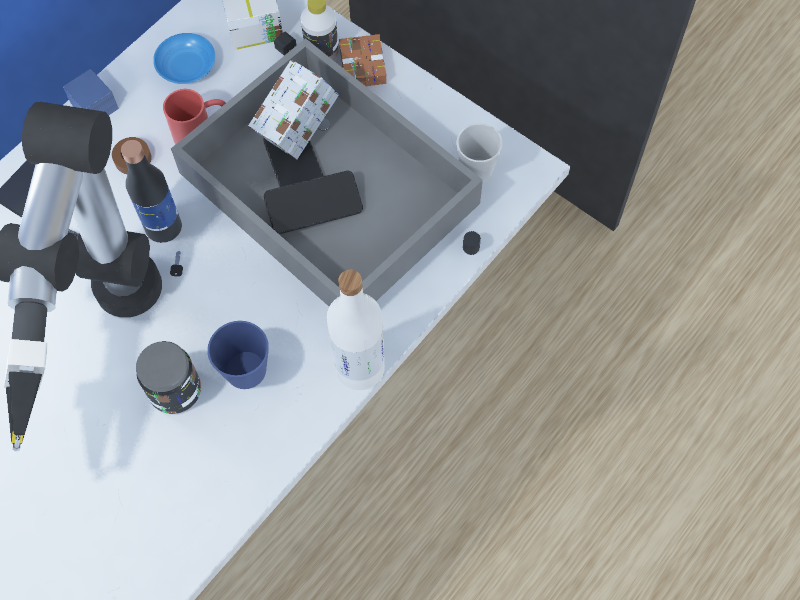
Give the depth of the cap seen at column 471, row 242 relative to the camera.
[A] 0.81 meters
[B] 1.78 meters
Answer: [B] 1.78 meters
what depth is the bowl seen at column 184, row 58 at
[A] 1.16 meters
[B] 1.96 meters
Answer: [B] 1.96 meters
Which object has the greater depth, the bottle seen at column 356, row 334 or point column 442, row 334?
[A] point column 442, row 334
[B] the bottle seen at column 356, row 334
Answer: [A] point column 442, row 334
